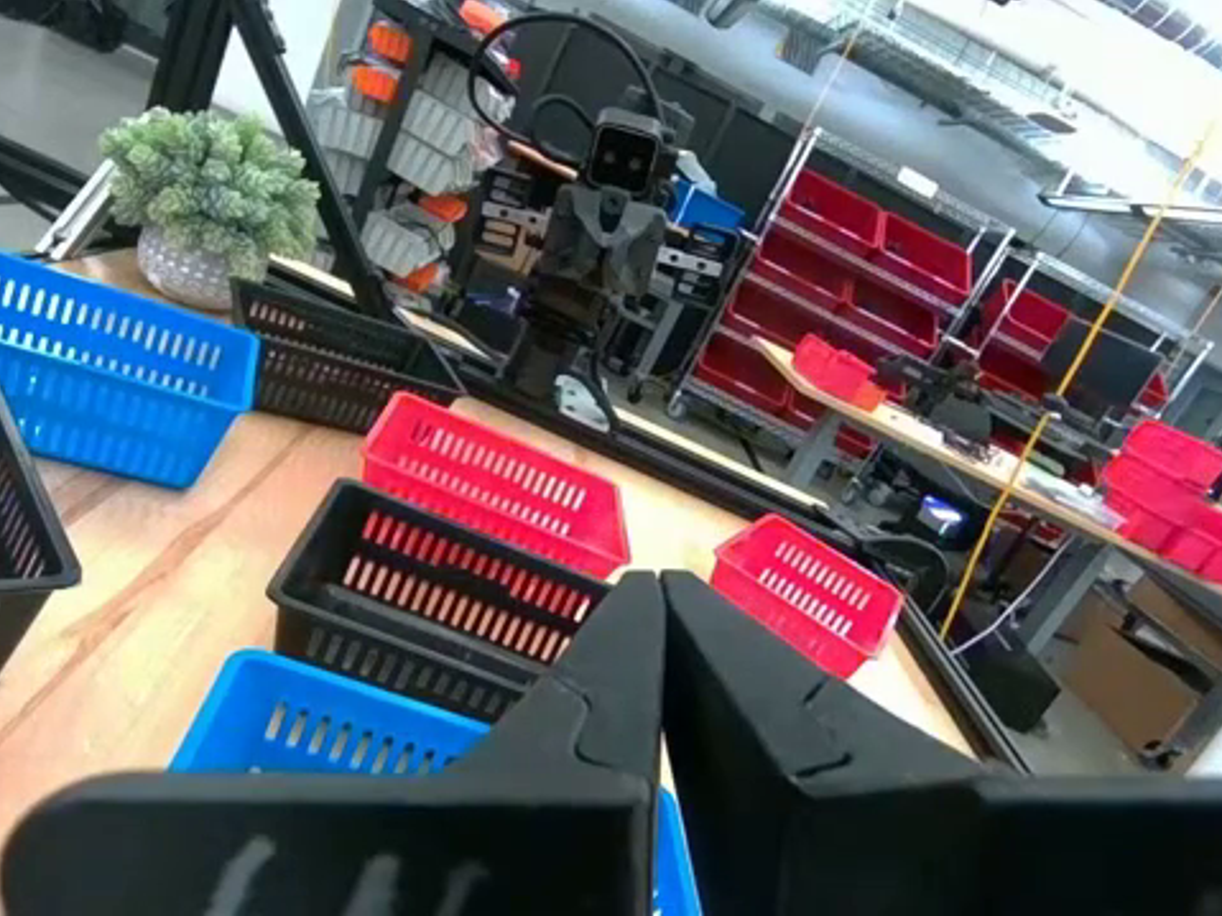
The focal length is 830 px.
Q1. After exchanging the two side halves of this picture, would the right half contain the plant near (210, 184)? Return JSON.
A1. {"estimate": "yes"}

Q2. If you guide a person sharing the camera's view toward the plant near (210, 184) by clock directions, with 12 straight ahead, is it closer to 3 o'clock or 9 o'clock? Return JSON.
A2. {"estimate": "9 o'clock"}

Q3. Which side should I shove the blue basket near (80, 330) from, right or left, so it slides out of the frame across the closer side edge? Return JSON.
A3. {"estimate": "right"}

